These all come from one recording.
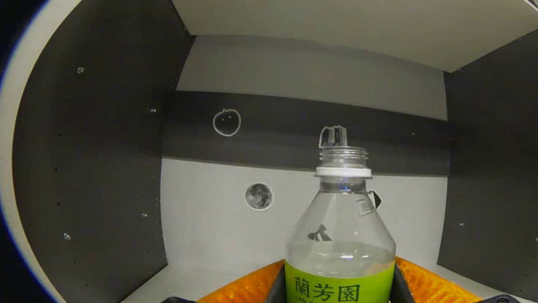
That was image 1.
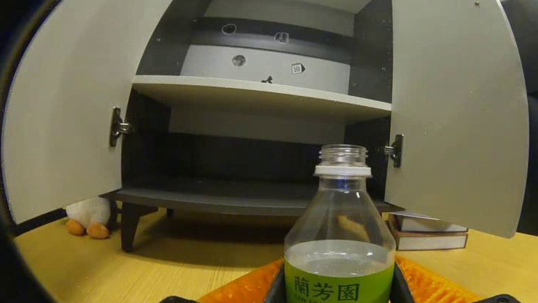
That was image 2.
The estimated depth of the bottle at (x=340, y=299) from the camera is 3.2 inches.
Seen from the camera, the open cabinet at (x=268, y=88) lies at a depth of 13.9 inches.
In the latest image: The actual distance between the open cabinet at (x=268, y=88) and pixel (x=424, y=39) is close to 10.9 inches.
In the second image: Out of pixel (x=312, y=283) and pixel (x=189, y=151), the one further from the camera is pixel (x=189, y=151).
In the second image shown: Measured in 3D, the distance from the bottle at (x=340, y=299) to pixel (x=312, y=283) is 0.6 inches.
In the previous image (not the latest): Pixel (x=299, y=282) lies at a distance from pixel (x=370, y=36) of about 14.0 inches.
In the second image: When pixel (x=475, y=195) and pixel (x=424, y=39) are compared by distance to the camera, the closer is pixel (x=475, y=195).
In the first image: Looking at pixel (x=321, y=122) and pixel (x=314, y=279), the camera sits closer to pixel (x=314, y=279).
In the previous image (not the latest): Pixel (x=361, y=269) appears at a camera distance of 3.3 inches.
